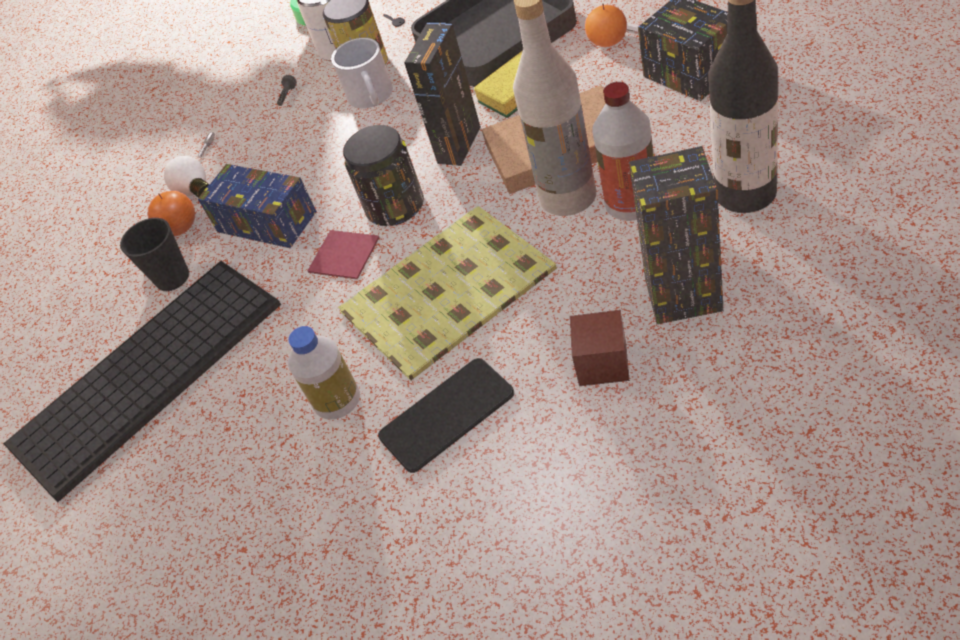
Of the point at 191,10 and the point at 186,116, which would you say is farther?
the point at 191,10

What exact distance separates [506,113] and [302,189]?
12.30 inches

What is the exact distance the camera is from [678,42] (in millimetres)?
1349

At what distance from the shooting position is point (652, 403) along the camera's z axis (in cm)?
110.7

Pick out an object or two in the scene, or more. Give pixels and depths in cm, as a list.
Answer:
- bolt [287,86]: 160.4 cm
- box [258,205]: 135.4 cm

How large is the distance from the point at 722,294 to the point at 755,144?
180mm

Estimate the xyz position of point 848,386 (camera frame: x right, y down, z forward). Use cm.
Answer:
(38.8, 7.0, 106.9)

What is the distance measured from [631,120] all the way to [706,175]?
179 millimetres

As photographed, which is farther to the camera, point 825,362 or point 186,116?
point 186,116

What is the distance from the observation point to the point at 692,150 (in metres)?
1.061

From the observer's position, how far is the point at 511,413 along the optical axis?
3.736 feet

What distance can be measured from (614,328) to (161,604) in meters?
0.568

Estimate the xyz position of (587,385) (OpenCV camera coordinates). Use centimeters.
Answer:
(12.1, 7.4, 114.0)

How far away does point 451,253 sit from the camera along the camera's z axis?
1303mm

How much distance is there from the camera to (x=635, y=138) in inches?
46.76

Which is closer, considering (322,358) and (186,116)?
(322,358)

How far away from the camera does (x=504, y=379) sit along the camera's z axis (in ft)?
3.810

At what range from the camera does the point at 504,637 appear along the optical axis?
97.7 cm
